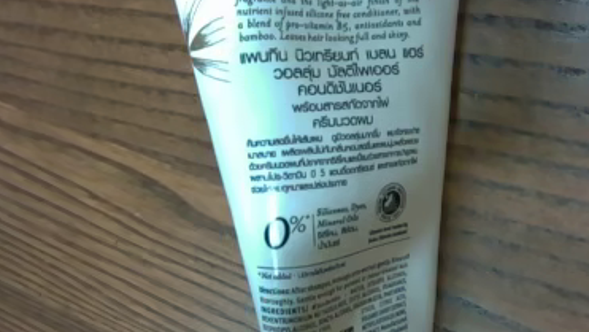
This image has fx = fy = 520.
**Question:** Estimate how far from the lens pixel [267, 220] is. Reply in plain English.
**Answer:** Pixel [267, 220] sits about 9.6 centimeters away.

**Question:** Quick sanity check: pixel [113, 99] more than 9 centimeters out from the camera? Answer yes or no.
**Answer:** yes

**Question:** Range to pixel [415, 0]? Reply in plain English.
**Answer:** Depth: 10.7 centimeters.

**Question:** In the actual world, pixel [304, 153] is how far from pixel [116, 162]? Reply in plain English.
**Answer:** Estimated: 9.2 centimeters.

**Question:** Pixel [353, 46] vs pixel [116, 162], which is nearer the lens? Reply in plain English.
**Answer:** It looks like pixel [353, 46] is nearer.

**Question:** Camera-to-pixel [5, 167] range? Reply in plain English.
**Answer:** Estimated at 18.5 centimeters.

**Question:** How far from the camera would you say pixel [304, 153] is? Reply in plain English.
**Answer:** I'd estimate 9.8 centimeters.

